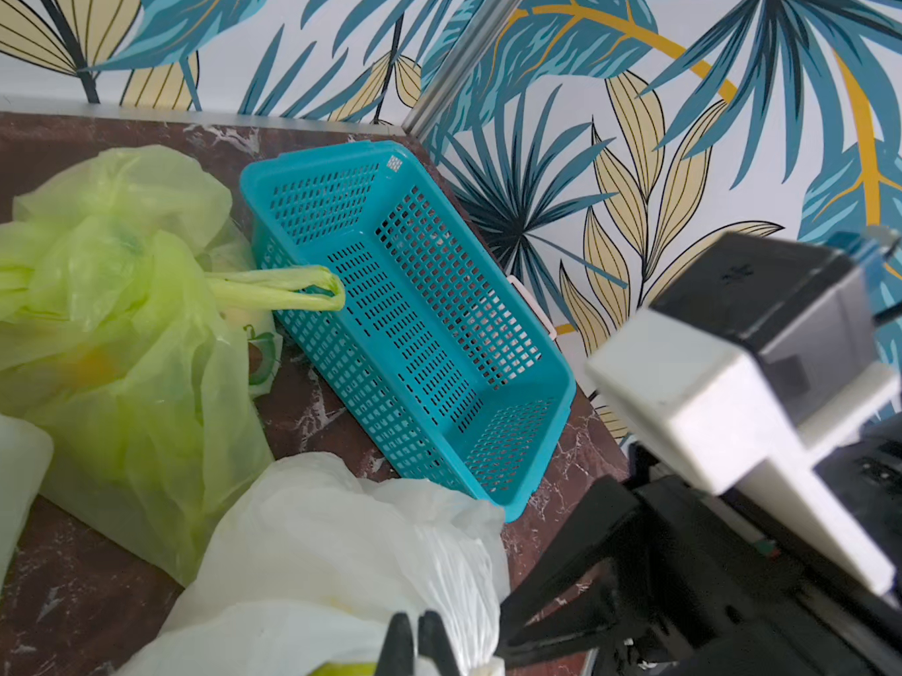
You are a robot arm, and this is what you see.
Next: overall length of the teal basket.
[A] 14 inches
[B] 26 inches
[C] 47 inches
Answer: [A] 14 inches
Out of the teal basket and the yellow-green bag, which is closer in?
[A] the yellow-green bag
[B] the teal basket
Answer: [A] the yellow-green bag
